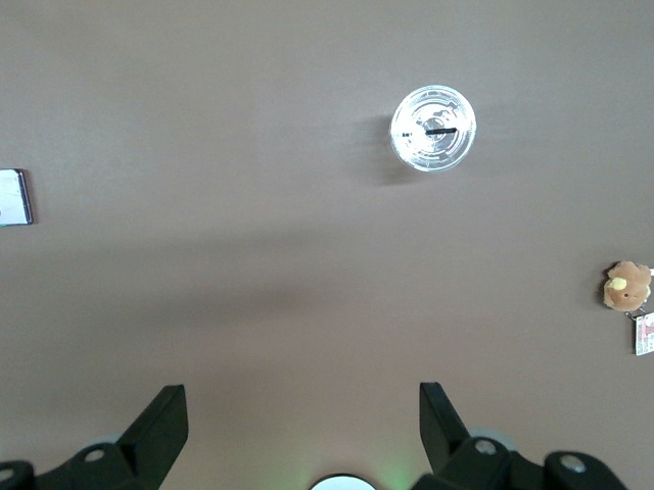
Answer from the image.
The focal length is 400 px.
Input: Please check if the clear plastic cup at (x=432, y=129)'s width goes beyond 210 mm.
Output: no
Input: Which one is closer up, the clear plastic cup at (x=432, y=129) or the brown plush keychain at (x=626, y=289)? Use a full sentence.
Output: Between the clear plastic cup at (x=432, y=129) and the brown plush keychain at (x=626, y=289), the one closer to the camera is the clear plastic cup.
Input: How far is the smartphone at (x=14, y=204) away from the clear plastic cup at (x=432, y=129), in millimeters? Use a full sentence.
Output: A string stretched from the smartphone at (x=14, y=204) to the clear plastic cup at (x=432, y=129) would measure 632 mm.
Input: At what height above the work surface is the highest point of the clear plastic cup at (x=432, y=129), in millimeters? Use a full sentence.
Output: The top of the clear plastic cup at (x=432, y=129) is 164 mm above the work surface.
